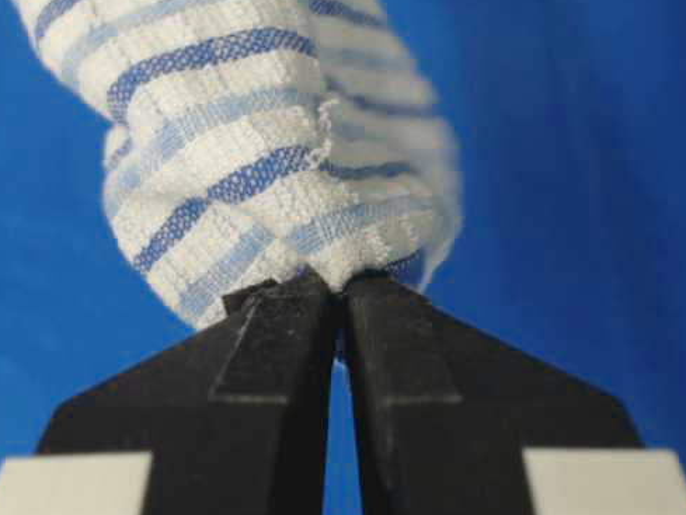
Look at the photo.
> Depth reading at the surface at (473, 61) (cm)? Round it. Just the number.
42
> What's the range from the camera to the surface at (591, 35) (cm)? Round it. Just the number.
43
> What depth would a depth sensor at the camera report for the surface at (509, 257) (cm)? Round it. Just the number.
39
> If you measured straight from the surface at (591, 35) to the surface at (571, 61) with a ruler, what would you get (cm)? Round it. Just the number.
2
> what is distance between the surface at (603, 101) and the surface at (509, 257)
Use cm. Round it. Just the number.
9
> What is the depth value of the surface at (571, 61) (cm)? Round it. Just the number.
43
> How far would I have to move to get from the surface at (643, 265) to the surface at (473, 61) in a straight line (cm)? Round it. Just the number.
12
